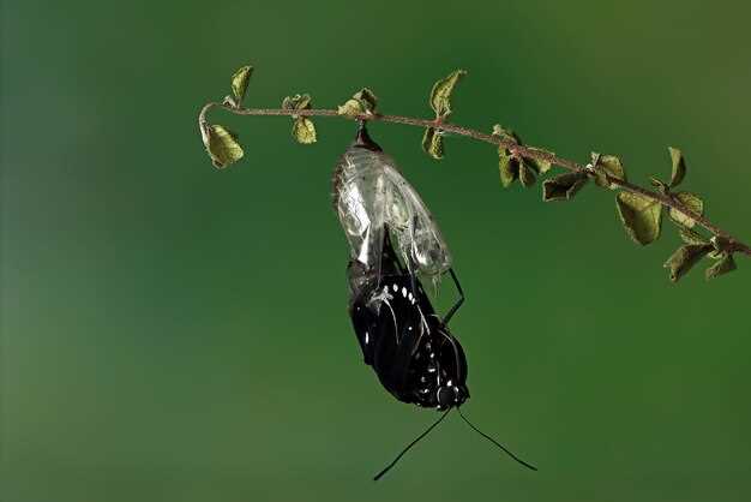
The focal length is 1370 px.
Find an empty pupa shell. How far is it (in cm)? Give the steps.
Location: (385, 210)
Opposite edges: (343, 155), (436, 279)
Span in the image = √((436 − 343)² + (279 − 155)²) = 155 px
Actual span ≈ 2.7 cm
Depth = focal length × actual span / span in the image = 1370 × 2.7 / 155 = 23.9 cm
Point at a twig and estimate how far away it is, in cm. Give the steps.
Location: (510, 145)
Opposite edges: (203, 107), (750, 251)
Span in the image = √((750 − 203)² + (251 − 107)²) = 566 px
Actual span ≈ 8.5 cm
Depth = focal length × actual span / span in the image = 1370 × 8.5 / 566 = 20.6 cm
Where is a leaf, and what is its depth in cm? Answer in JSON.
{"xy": [640, 216], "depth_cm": 20.9}
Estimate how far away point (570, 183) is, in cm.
20.6
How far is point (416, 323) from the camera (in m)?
0.233
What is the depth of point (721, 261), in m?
0.205
